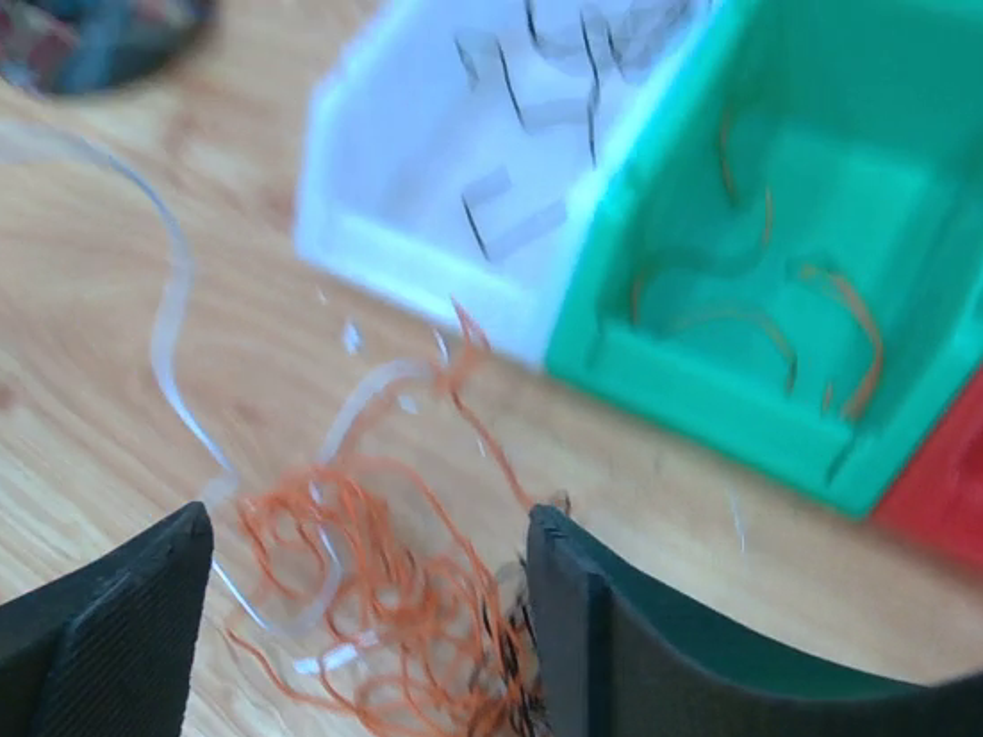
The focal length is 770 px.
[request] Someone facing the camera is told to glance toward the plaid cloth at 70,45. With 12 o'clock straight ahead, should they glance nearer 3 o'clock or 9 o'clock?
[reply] 3 o'clock
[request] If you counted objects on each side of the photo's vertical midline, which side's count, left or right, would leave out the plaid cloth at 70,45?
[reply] right
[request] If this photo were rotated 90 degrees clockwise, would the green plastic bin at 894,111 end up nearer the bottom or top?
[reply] bottom
